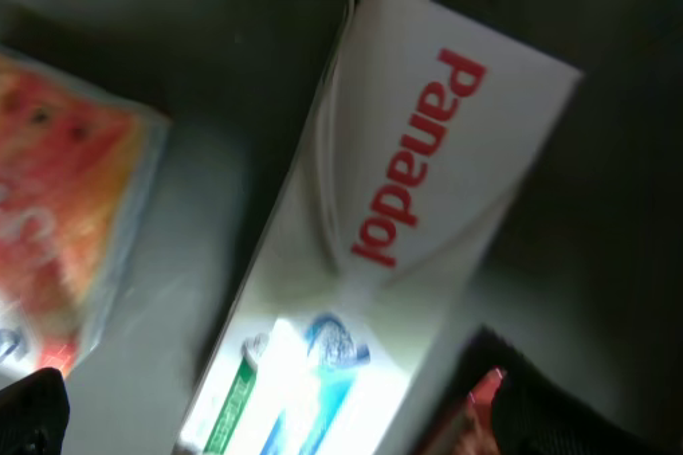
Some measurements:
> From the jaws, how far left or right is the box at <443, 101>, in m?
That's 0.039m to the right.
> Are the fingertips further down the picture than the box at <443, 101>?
Yes.
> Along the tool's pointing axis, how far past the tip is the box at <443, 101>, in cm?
3.6cm along the approach axis.
